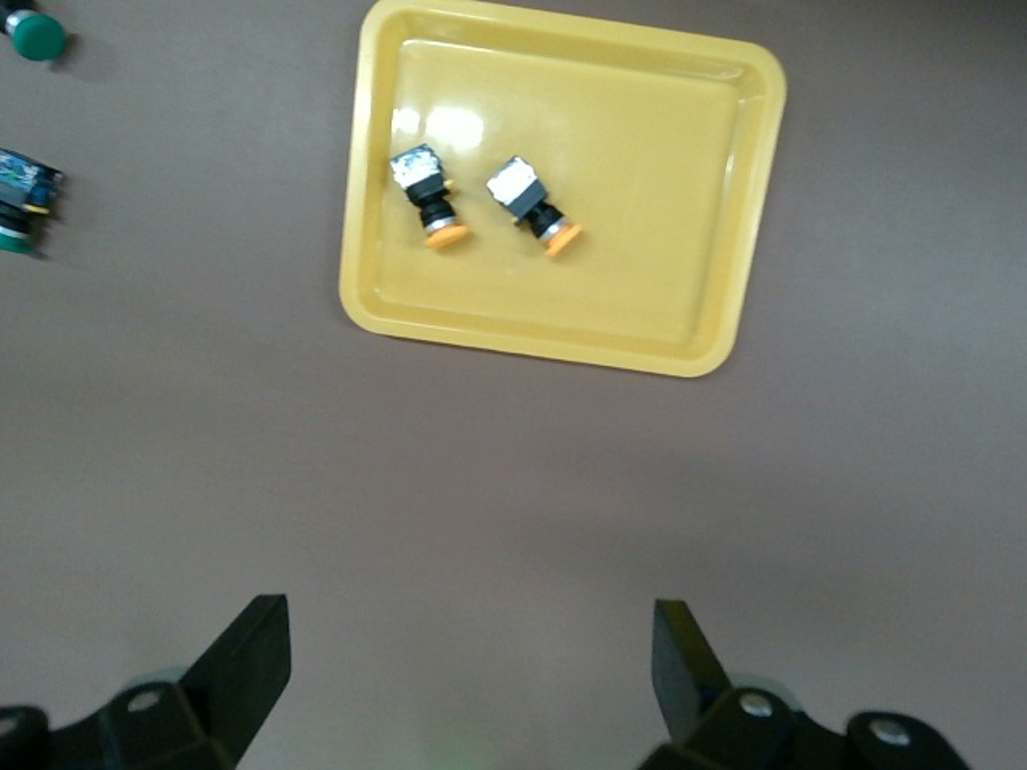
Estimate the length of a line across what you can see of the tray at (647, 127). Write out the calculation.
Physical size: about 33.9 cm
Edge pixels: (350, 156), (760, 214)
Size in the image = sqrt((760 - 350)^2 + (214 - 156)^2) = 414 px
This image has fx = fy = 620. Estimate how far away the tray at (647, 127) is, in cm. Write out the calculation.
Distance from the camera = focal length * physical size / size in the image = 620 * 33.9 / 414 = 50.8 cm
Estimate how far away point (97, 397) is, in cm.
56.4
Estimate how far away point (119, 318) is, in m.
0.548
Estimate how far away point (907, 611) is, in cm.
59.9
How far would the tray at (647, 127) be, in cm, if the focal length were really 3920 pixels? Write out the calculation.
Distance from the camera = focal length * physical size / size in the image = 3920 * 33.9 / 414 = 321.0 cm
